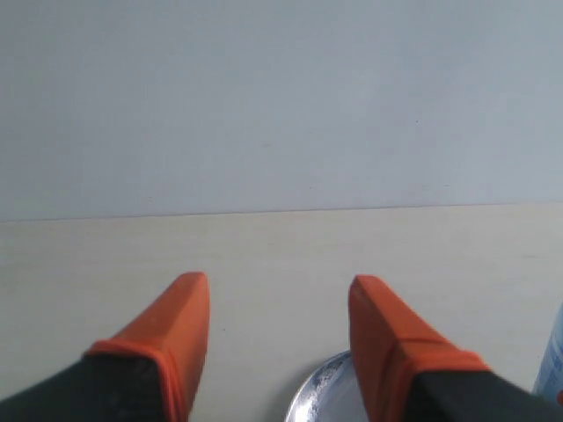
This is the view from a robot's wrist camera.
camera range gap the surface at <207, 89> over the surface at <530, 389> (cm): 10.9
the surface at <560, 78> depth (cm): 66.5
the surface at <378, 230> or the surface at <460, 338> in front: surface at <460, 338>
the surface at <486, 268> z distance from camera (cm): 62.9
